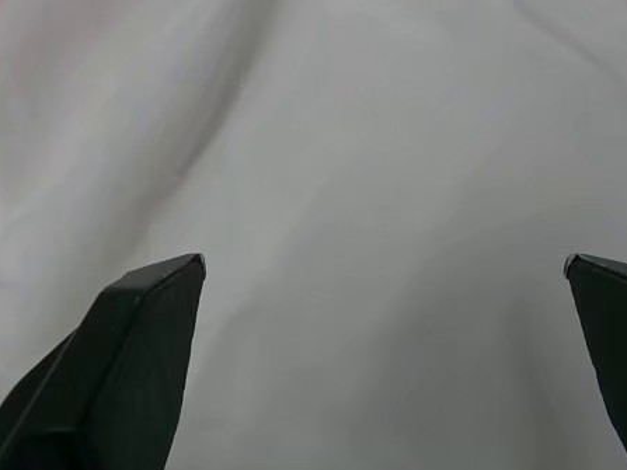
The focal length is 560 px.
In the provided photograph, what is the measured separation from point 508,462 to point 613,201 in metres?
0.079

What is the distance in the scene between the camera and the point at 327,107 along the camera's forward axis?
179 mm

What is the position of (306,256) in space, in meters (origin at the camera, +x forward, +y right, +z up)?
(0.158, -0.002, -0.006)

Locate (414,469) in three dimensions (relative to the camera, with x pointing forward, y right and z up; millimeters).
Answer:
(128, 24, -56)

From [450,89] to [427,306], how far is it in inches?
2.85

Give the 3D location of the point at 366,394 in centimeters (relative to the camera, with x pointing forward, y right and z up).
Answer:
(13.9, 1.3, -4.1)

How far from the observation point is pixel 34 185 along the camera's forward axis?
0.178 m

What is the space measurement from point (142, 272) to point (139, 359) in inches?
0.83

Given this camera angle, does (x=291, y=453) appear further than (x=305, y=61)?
No

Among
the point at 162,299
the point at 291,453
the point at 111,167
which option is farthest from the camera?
the point at 111,167

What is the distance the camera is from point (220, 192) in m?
0.169

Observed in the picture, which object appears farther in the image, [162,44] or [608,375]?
[162,44]

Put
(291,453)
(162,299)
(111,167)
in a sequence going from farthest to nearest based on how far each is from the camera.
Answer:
(111,167), (291,453), (162,299)

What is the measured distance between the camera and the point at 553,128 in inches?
6.37

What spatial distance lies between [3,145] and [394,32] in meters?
0.137

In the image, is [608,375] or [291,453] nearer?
[608,375]

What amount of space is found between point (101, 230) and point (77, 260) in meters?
0.011

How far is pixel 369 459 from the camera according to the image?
132 mm

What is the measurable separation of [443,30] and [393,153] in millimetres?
50

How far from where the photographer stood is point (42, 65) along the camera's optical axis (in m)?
0.195

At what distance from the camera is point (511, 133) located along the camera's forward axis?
163 mm

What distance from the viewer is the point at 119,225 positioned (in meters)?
0.170

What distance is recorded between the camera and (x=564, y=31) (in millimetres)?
174
